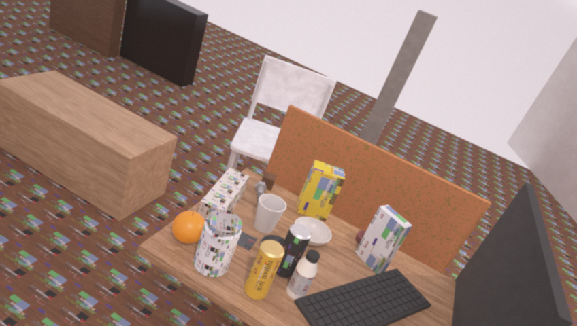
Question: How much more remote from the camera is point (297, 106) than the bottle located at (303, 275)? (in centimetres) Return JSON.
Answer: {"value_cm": 150.1}

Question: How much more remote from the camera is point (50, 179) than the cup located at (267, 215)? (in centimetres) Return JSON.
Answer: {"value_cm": 109.2}

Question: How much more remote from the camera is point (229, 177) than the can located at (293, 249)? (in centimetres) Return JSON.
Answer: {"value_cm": 21.6}

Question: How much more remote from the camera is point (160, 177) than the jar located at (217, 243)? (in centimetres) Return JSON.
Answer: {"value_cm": 137.2}

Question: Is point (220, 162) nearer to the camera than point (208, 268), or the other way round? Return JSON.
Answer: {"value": "point (208, 268)"}

